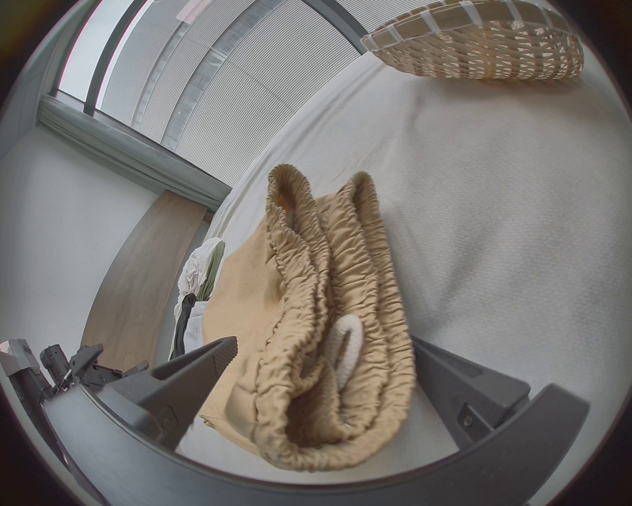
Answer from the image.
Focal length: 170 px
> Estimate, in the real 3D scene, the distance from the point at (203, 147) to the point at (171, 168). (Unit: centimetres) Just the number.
28.1
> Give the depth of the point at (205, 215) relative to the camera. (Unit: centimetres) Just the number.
123.2
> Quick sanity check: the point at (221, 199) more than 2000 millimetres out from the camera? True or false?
false
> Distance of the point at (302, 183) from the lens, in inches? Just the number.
4.1
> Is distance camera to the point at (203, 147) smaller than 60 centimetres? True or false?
false
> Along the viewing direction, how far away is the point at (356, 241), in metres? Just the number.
0.082
